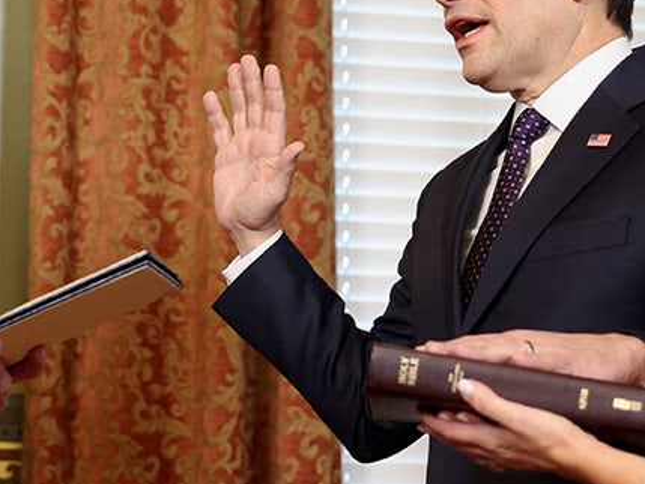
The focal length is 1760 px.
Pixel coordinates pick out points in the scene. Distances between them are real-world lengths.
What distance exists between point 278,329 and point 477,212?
0.42 metres

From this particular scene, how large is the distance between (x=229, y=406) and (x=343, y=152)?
89cm

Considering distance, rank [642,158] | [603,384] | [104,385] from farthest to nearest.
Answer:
[104,385] > [642,158] > [603,384]

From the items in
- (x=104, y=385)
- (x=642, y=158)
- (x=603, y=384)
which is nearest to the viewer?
(x=603, y=384)

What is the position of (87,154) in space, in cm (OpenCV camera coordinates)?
(-59, -22, 440)

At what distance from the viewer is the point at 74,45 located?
14.7ft

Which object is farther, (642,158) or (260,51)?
(260,51)

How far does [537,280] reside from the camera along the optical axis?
287 centimetres

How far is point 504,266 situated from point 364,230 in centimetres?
198

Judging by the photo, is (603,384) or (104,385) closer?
(603,384)

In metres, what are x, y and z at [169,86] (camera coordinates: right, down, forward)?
(-0.40, -0.40, 4.51)

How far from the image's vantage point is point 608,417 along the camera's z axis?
7.01ft

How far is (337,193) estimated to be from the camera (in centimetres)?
488

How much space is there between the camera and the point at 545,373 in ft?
7.15

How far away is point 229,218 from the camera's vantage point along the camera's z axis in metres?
3.07

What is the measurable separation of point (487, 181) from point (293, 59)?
1441 mm

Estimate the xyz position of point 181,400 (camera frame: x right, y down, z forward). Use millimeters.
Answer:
(-354, 396, 4418)

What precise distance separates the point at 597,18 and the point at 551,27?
105 mm

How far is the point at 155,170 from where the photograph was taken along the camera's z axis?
14.6ft

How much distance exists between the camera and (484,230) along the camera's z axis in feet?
10.00

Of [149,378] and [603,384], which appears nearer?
[603,384]

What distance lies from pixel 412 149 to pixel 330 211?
1.59ft

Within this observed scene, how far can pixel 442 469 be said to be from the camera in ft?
9.64
